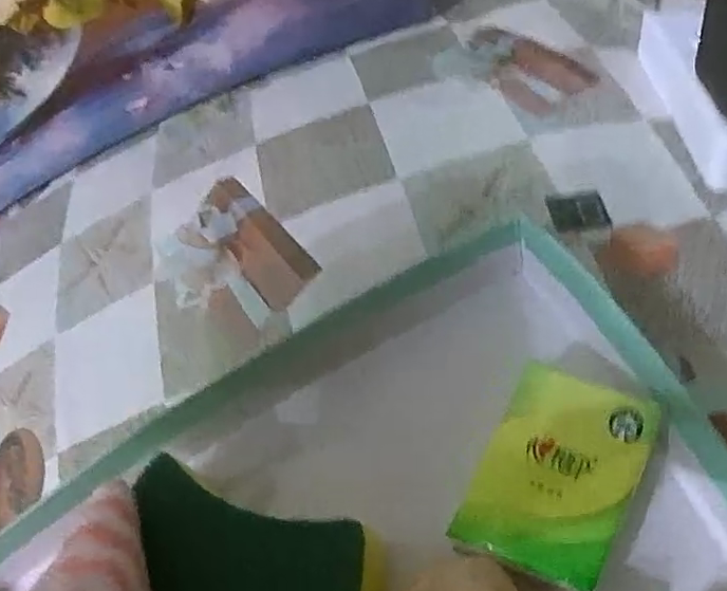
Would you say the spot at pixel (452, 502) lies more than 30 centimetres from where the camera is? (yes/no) no
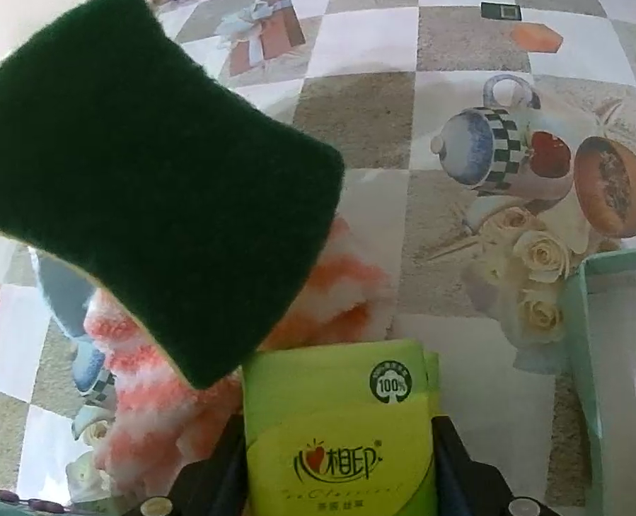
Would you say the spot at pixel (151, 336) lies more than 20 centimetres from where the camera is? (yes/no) no
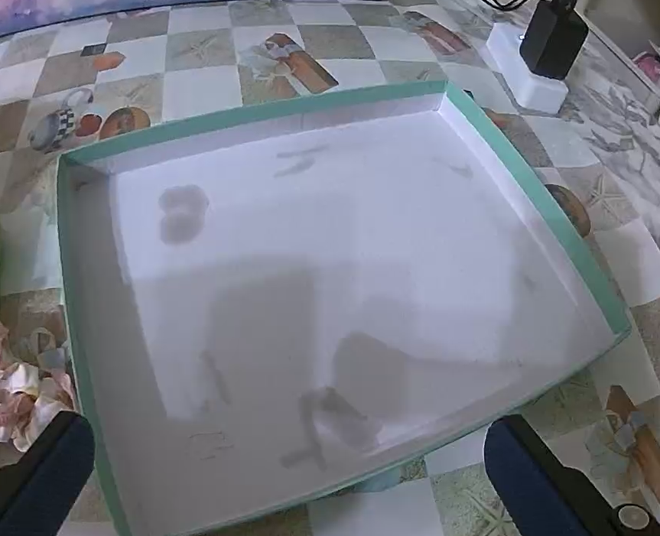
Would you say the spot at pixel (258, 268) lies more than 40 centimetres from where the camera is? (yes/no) no
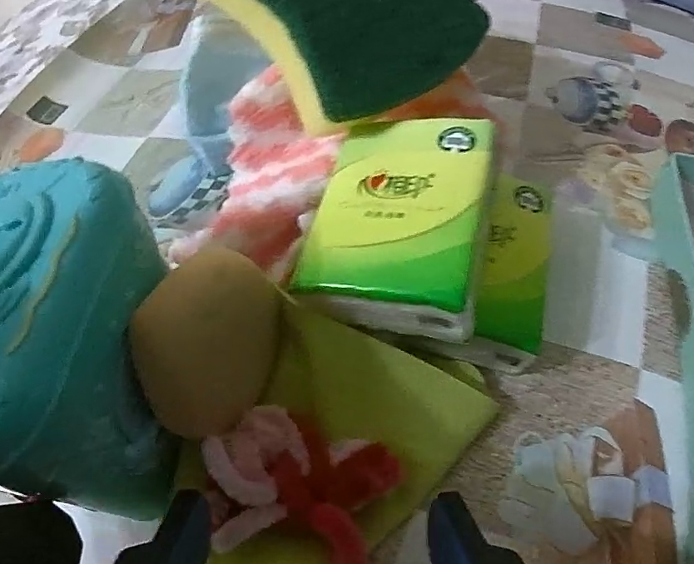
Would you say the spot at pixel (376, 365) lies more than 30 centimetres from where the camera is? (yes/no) no
